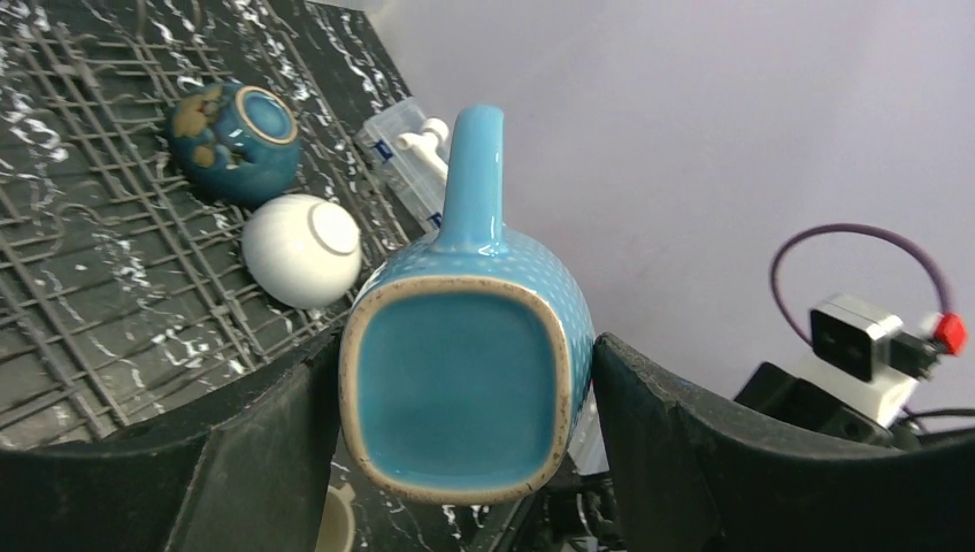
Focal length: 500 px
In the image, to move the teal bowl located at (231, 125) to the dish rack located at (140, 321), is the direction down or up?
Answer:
down
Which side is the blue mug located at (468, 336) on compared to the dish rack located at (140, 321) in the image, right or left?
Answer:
right
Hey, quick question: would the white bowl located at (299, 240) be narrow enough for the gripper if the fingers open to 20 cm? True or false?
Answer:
true
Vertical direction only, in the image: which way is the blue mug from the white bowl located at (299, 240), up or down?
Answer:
down
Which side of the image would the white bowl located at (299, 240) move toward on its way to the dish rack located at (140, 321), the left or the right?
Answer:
left
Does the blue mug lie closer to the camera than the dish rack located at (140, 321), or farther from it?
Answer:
closer
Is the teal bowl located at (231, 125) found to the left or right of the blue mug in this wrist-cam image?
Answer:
left
